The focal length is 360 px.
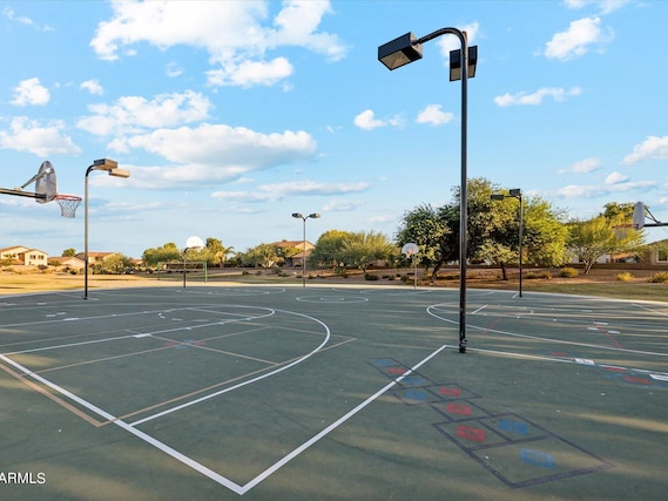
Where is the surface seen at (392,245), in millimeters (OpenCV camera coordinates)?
(8812, -662, 54020)

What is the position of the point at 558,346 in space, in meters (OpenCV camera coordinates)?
(6.44, 2.77, 10.31)

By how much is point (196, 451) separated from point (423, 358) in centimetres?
594

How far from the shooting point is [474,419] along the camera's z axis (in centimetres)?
542

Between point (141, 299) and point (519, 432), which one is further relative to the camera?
point (141, 299)

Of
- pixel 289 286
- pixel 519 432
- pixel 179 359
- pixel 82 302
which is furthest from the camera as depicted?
pixel 289 286

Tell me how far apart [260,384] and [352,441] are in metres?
2.81

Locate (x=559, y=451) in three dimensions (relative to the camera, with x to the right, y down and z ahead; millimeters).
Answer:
(2843, 2536, 4527)

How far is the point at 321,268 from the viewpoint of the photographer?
7070 centimetres

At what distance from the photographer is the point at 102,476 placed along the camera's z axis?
3997 mm

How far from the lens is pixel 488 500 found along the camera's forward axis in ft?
11.8

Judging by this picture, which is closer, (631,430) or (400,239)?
(631,430)

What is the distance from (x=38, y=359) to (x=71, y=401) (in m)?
3.79

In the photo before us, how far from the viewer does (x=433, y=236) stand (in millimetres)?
35765

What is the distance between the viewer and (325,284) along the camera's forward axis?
40283mm

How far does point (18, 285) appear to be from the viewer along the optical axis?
34709 mm

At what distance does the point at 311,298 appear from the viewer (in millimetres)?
24161

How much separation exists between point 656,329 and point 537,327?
4.24 m

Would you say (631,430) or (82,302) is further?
(82,302)

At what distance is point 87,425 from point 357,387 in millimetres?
4330

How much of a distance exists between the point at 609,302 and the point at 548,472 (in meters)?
23.8

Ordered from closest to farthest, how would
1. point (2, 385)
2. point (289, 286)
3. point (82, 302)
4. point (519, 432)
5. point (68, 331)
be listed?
point (519, 432) → point (2, 385) → point (68, 331) → point (82, 302) → point (289, 286)

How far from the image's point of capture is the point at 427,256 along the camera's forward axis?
35611 mm
